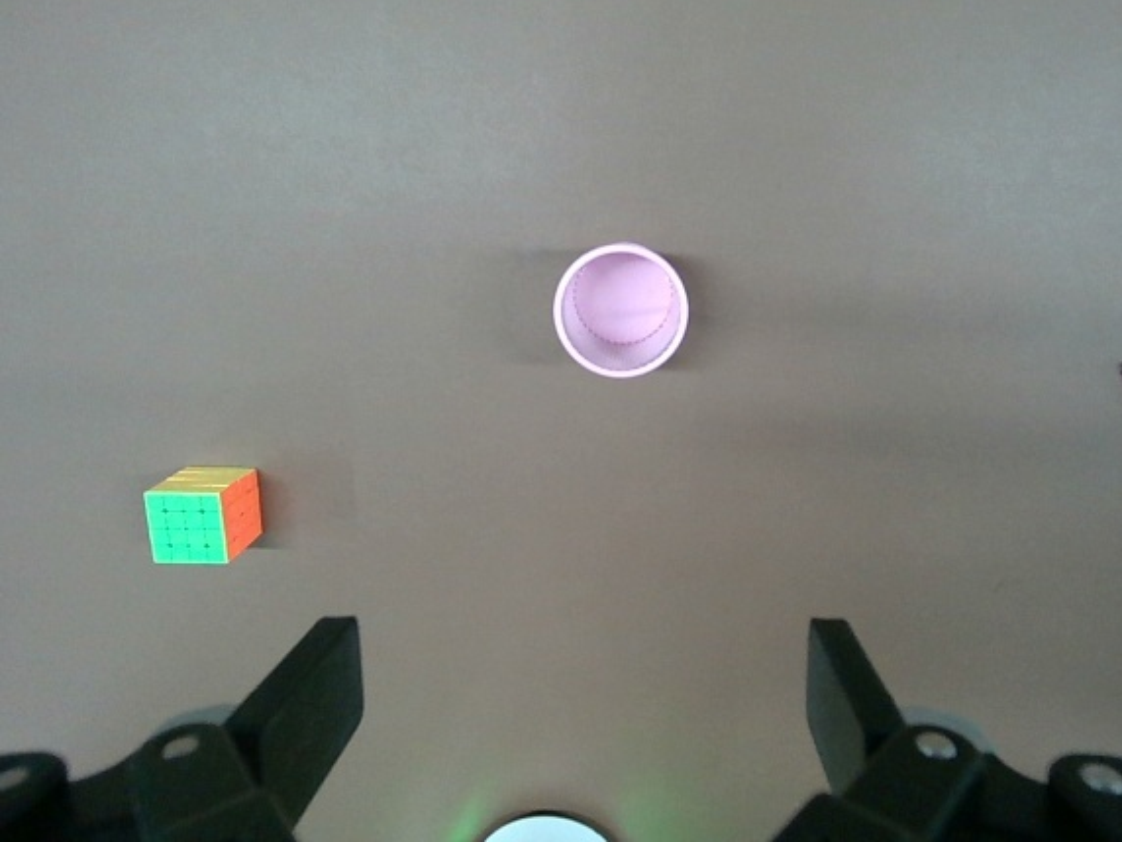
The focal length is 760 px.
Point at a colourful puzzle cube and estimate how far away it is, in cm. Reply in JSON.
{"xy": [206, 509], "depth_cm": 58.2}
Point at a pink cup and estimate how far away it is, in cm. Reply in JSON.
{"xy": [620, 303], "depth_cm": 60.0}
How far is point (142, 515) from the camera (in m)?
0.65
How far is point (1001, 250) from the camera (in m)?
0.60
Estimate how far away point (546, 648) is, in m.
0.67
